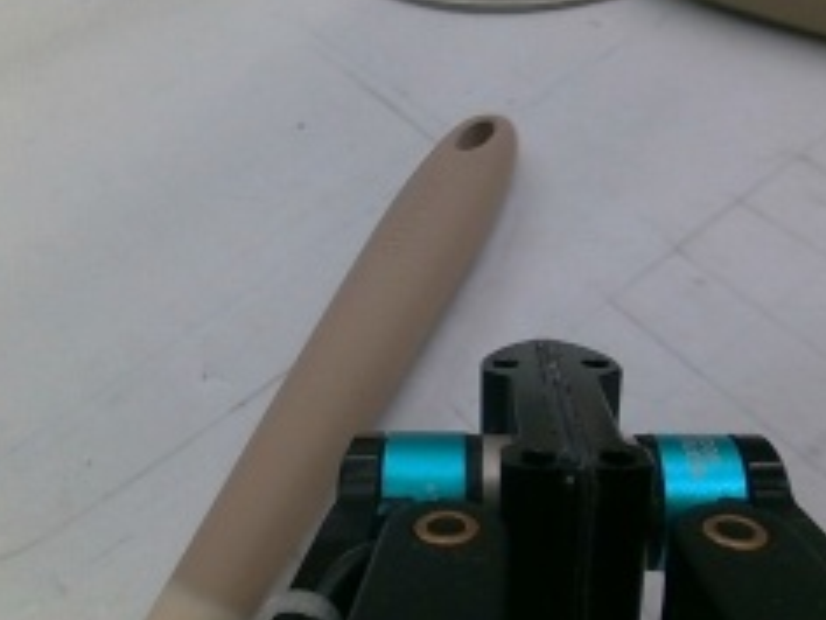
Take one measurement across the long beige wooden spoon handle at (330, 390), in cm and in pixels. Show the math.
True size: about 1.8 cm
Endpoints: (294, 368), (375, 417)
Size in the image = sqrt((375 - 294)^2 + (417 - 368)^2) = 95 px
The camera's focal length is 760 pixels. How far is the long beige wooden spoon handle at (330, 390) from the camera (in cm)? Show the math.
Distance from the camera = focal length * true size / size in the image = 760 * 1.8 / 95 = 14.4 cm
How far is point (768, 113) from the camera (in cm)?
17.9
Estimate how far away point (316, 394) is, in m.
0.14
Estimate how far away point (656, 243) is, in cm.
16.2
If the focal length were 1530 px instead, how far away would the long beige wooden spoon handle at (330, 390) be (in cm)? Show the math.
Distance from the camera = focal length * true size / size in the image = 1530 * 1.8 / 95 = 29.0 cm
